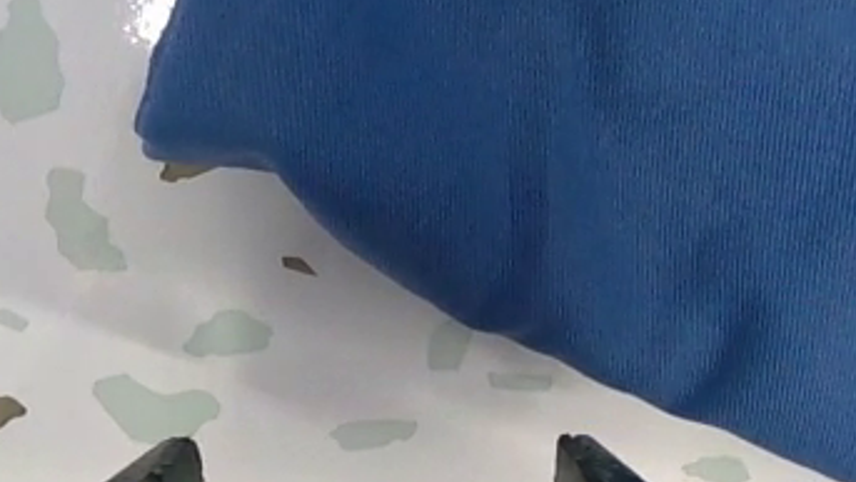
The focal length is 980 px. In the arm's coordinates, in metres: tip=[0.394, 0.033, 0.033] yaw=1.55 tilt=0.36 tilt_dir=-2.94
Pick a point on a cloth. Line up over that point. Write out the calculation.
Cloth: pixel (742, 41)
Going straight down, the gripper lands at: (393, 379)
Error right in the picture ≈ 0.049 m
Error up in the picture ≈ 0.059 m
Picture right, in the arm's axes = (cos(yaw), sin(yaw)) = (cos(1.55), sin(1.55)) = (0.021, 1.000)
Picture up, in the arm's axes = (-sin(yaw), cos(yaw)) = (-1.000, 0.021)
Move = error right · picture right + error up · picture up = 0.049 · (0.021, 1.000) + 0.059 · (-1.000, 0.021) = (-0.058, 0.050) m
Target = tip + move = (0.394, 0.033) + (-0.058, 0.050) = (0.336, 0.083) m
Distance to move = √((-0.058)² + 0.050²) = 0.077 m
Lined up before moving (within 0.02 m)? 0.077 ≥ 0.02, so no
